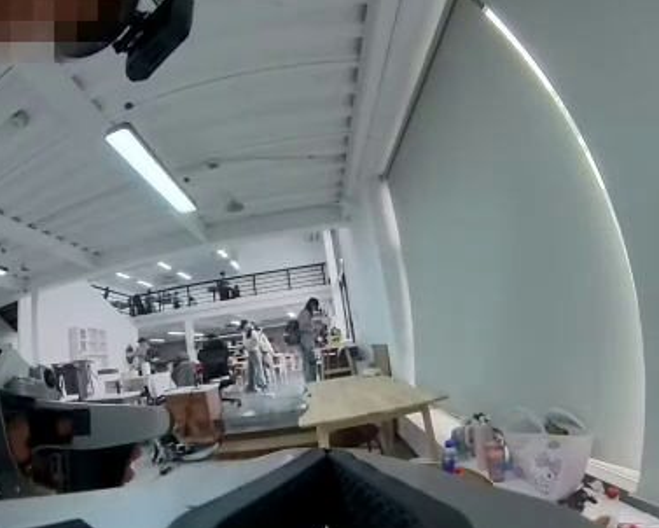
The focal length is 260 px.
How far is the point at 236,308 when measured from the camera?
5499 millimetres

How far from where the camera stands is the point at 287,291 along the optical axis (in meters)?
5.700

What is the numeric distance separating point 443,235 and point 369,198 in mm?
1050

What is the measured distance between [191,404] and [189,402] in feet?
0.099

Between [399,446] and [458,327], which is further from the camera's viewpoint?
[399,446]

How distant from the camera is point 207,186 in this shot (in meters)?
2.667

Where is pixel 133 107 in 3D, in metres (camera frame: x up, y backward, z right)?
(1.178, -1.552, -1.352)

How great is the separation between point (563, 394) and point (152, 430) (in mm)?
1217

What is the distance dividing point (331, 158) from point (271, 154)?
23.26 inches

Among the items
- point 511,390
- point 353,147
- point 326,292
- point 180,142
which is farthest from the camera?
point 326,292

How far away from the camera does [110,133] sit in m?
1.341

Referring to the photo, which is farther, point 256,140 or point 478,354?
point 256,140

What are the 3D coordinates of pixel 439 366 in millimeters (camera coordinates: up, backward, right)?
(-718, -1730, 811)

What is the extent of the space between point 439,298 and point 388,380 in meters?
0.766

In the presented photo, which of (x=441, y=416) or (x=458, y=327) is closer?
(x=458, y=327)

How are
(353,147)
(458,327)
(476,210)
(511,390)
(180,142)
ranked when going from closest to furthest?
(511,390)
(476,210)
(458,327)
(180,142)
(353,147)

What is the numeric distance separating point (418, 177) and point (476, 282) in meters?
0.884

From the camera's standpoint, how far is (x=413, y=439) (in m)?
1.772

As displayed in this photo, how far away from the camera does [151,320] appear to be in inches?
210.38

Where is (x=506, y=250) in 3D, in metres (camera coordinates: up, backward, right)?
(0.085, -1.053, 0.772)

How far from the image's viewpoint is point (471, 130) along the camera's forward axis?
117.4 cm

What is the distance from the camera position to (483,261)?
1.222m

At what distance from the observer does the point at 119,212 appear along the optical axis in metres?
2.628
